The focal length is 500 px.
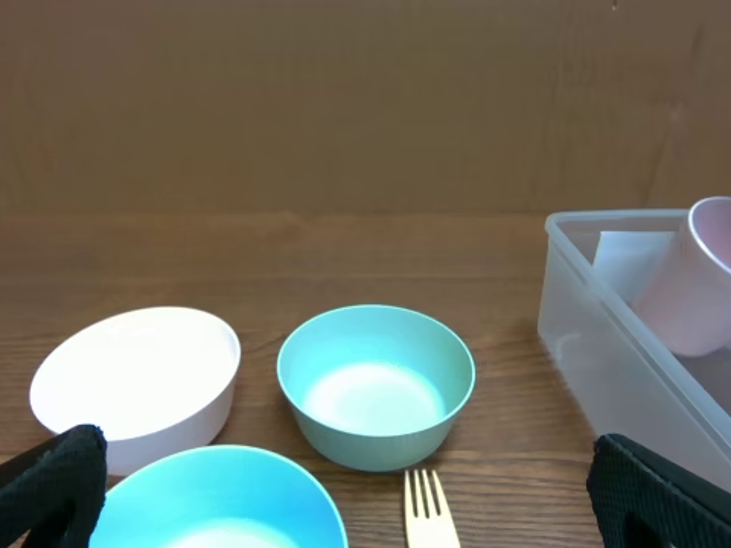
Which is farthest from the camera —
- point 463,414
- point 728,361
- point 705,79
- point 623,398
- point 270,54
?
point 705,79

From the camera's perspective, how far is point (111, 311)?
0.421m

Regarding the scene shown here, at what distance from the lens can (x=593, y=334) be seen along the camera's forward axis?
1.010 ft

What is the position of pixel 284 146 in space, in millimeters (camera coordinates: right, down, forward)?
(-94, -147, 568)

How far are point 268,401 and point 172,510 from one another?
10.5cm

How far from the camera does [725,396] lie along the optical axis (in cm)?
34.8

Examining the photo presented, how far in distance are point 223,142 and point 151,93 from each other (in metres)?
0.090

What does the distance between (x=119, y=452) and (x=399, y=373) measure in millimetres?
183

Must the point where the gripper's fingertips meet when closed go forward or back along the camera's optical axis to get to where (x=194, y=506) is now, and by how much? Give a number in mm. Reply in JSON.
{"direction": "forward", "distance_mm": 150}

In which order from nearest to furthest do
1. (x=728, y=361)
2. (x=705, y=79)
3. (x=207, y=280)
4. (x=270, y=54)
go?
(x=728, y=361) → (x=207, y=280) → (x=270, y=54) → (x=705, y=79)

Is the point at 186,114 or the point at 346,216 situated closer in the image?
the point at 186,114

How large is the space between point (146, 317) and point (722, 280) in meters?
0.361

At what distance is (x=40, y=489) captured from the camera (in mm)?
74

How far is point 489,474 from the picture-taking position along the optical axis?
0.290 metres

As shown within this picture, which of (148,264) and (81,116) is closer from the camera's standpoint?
(148,264)

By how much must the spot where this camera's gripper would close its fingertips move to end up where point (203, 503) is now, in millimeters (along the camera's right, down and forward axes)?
(-79, 82, 151)

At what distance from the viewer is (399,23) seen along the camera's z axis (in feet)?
1.668

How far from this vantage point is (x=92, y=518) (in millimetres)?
89

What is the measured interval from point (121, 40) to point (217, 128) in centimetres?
12.7

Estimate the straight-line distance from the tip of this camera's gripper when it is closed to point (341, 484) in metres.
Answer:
0.205

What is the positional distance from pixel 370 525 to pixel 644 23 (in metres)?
0.553

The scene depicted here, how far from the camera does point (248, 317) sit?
0.419m

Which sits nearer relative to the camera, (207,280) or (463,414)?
(463,414)

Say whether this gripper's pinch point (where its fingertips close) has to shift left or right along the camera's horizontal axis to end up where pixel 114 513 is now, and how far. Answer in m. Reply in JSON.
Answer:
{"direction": "left", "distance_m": 0.109}

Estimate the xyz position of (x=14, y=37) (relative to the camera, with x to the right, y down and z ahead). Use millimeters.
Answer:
(-365, -246, 499)

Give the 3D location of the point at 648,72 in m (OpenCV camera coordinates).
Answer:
(0.308, -0.220, 0.544)

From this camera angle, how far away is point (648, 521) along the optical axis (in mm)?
79
